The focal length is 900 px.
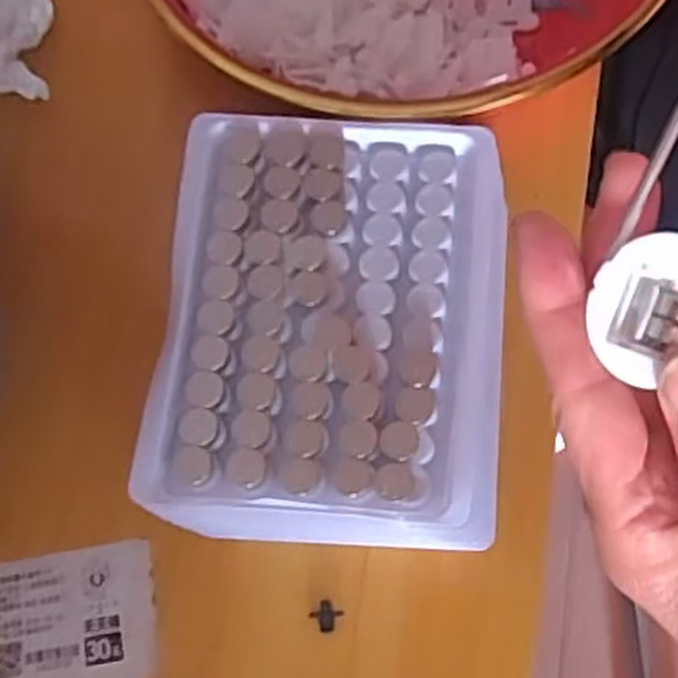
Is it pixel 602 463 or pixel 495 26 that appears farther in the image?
pixel 495 26

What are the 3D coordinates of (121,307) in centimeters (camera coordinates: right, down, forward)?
(-7.9, -0.9, 34.8)

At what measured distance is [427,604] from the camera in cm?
29.2

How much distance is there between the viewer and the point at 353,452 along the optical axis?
25.7 centimetres

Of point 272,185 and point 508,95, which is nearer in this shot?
point 272,185

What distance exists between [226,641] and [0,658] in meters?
0.08

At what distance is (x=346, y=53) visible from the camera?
34.9 cm

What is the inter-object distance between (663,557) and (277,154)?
0.18 metres

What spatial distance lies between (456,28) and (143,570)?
9.19 inches

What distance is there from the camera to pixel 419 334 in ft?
0.90

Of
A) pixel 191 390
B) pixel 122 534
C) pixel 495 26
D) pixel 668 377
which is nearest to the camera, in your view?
pixel 668 377

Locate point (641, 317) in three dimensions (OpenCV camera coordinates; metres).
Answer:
(0.068, -0.005, 0.200)

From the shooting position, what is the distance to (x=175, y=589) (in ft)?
0.99

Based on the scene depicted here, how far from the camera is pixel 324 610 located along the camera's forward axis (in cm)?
28.9

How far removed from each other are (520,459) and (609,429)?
0.376 ft

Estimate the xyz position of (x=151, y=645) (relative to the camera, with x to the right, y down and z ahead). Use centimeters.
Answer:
(-6.2, 10.2, 29.6)

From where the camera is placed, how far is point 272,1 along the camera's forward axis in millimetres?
357

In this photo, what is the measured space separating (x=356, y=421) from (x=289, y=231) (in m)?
0.07

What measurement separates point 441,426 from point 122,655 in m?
0.13

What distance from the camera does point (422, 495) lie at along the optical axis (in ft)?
0.83

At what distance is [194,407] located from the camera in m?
0.27

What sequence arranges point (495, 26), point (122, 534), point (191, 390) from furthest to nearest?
point (495, 26) → point (122, 534) → point (191, 390)

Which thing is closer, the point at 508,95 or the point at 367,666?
the point at 367,666
